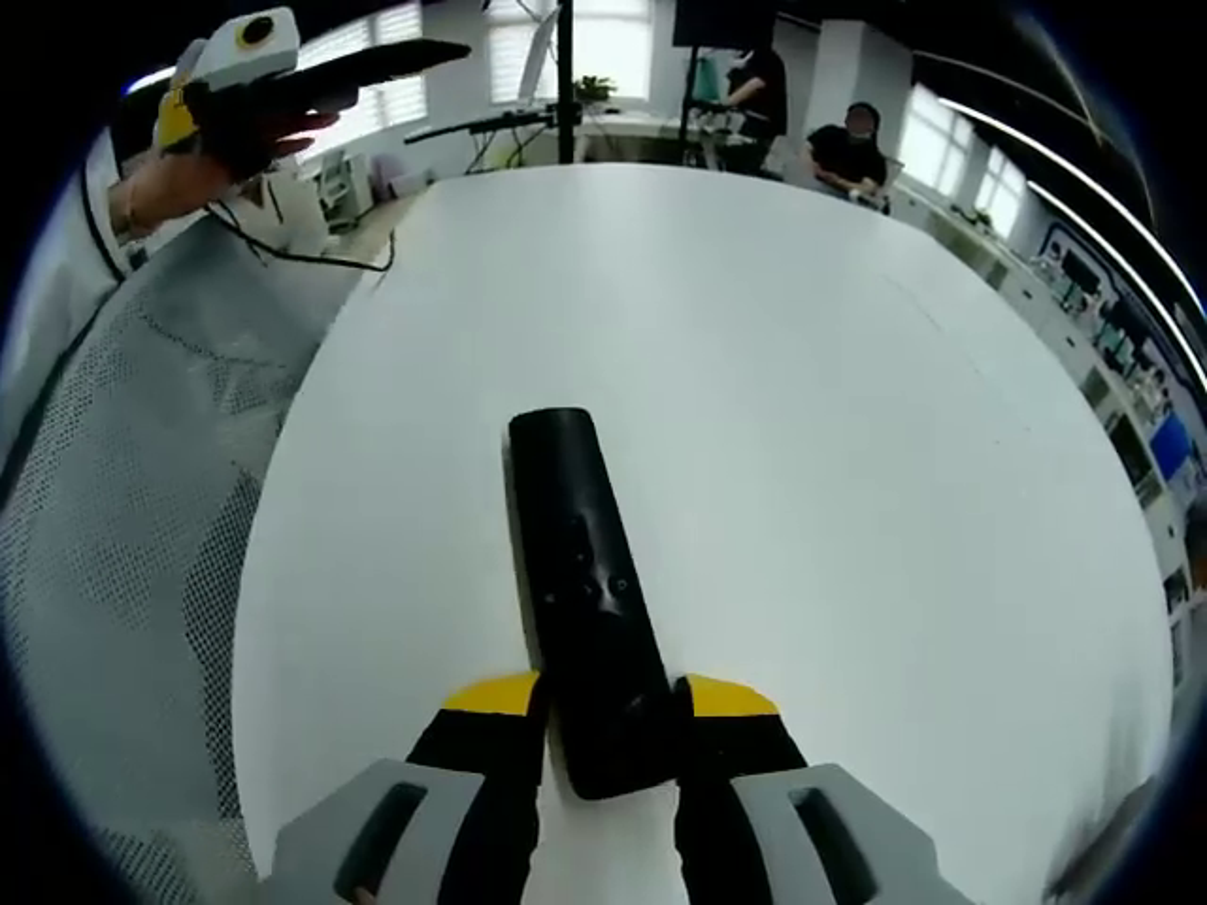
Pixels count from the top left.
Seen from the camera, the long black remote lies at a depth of 11.1 cm.
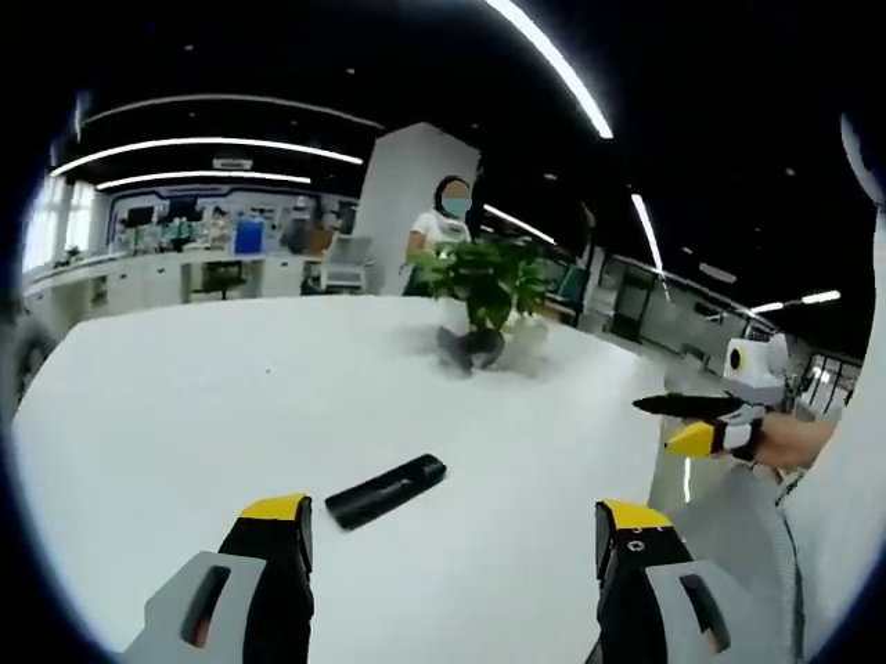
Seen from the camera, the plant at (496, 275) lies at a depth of 66.4 cm.
